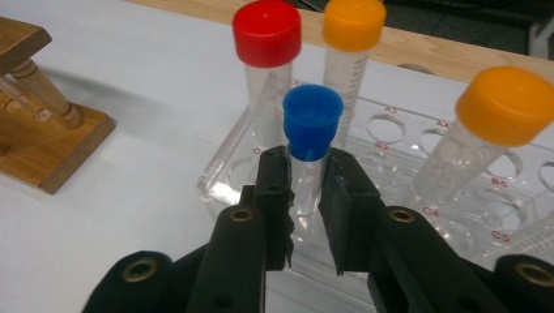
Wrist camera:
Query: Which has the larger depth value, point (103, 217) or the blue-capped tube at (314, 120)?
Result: Point (103, 217)
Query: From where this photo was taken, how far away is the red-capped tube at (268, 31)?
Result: 8.0 cm
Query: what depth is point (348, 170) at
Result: 8.5 cm
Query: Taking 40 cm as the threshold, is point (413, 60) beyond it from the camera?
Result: No
